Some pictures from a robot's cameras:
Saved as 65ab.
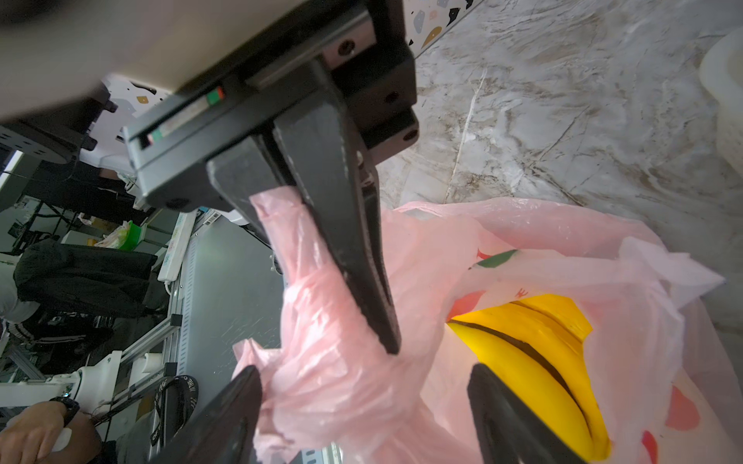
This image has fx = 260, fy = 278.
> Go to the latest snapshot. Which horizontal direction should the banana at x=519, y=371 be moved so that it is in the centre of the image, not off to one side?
left
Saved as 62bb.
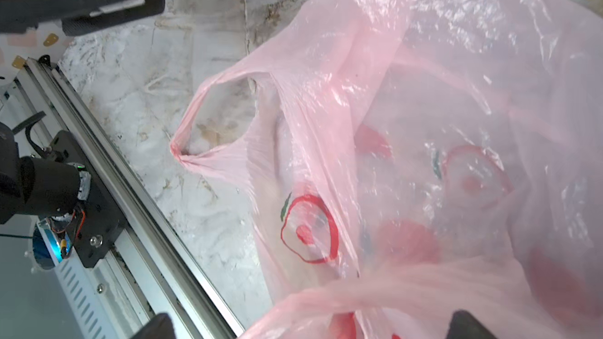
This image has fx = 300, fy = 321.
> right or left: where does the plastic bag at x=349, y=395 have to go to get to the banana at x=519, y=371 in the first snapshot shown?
right
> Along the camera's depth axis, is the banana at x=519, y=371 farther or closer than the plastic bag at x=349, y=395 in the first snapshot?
farther
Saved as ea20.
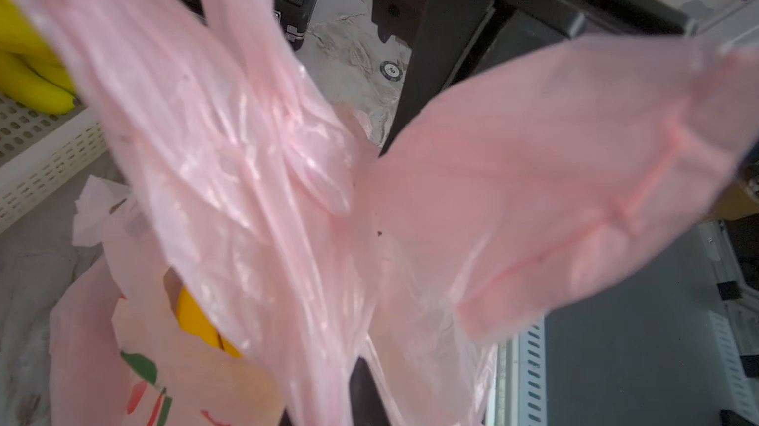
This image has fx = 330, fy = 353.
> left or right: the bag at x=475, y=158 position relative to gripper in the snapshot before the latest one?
right
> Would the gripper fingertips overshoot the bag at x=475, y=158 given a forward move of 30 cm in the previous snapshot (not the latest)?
yes
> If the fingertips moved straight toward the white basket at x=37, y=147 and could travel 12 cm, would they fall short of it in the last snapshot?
yes
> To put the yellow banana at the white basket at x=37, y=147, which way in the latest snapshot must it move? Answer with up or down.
down
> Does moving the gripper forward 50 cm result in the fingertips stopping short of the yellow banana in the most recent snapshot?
no
